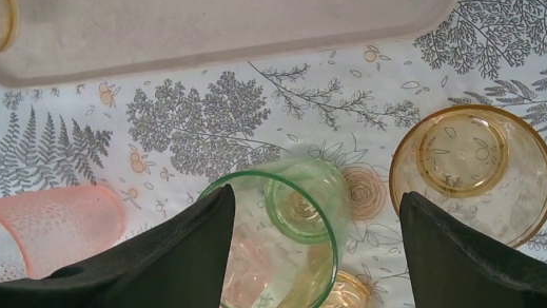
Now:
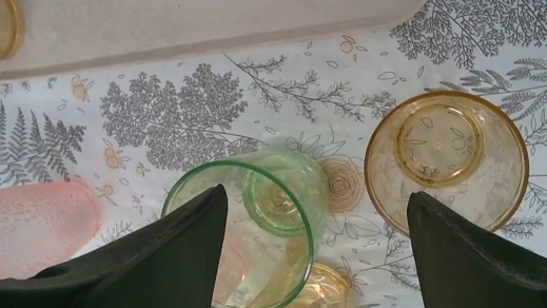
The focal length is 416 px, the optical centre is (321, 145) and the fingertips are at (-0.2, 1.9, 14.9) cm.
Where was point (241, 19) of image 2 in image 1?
[266, 28]
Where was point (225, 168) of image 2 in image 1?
[249, 177]
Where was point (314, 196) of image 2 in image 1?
[337, 205]
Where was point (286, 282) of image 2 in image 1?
[309, 289]
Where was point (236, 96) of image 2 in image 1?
[259, 104]
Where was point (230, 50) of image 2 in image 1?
[254, 58]
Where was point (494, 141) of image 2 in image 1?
[519, 152]
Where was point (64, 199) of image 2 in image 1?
[92, 203]
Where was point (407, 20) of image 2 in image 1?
[431, 30]
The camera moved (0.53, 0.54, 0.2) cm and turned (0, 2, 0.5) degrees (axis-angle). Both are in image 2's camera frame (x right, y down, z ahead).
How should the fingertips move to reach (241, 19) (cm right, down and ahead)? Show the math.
Same point in image 1: (266, 28)
Lens distortion: small
With the camera's turn undone = (266, 28) rotated by (0, -2, -0.5) degrees = (250, 28)
Disparity in x = 250 - 241 = 9 px, too small to triangulate
Depth by eye ≈ 27.7 cm
Right of the camera = (x - centre x) · depth / focal length = (241 - 321) · 27.7 / 416 = -5.3 cm
Down from the camera = (y - centre y) · depth / focal length = (19 - 145) · 27.7 / 416 = -8.4 cm
From the fingertips = (right, down, depth) - fingertips = (-5.3, -8.4, 27.7) - (-0.2, 1.9, 14.9) = (-5.1, -10.3, 12.8) cm
Would the fingertips close on that exact spot? no
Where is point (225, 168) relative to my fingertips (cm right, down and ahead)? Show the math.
Same point in image 1: (249, 177)
Lens distortion: small
With the camera's turn undone = (249, 177) rotated by (0, -2, -0.5) degrees = (234, 178)
Disparity in y = 178 - 168 = 10 px
Pixels from centre = 178 - 145 = 33 px
Depth = (focal length · move down - pixels from centre · move ahead) / disparity = (416 · 0.54 - 33 · 0.2) / 10 = (224.64 - 6.6) / 10 = 218.04 / 10 = 21.8 cm
Right of the camera = (x - centre x) · depth / focal length = (225 - 321) · 21.8 / 416 = -5.0 cm
Down from the camera = (y - centre y) · depth / focal length = (168 - 145) · 21.8 / 416 = 1.2 cm
From the fingertips = (right, down, depth) - fingertips = (-5.0, 1.2, 21.8) - (-0.2, 1.9, 14.9) = (-4.8, -0.7, 6.9) cm
Would the fingertips close on that exact spot? no
